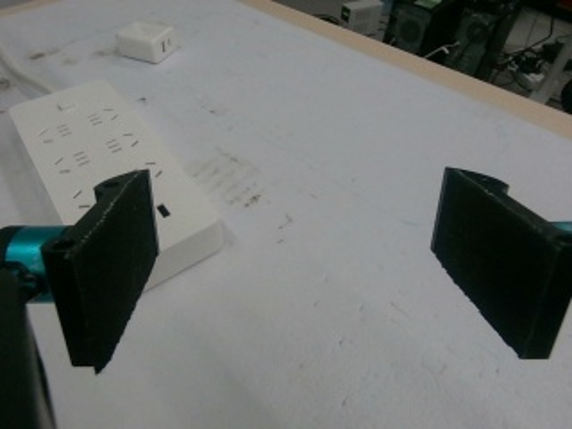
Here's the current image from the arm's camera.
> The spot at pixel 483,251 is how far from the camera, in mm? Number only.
94
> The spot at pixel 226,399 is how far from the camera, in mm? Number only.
201
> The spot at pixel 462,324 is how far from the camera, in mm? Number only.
238
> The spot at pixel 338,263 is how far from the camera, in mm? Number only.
262
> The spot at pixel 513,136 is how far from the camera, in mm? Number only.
366
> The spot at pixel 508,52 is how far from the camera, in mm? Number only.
1819
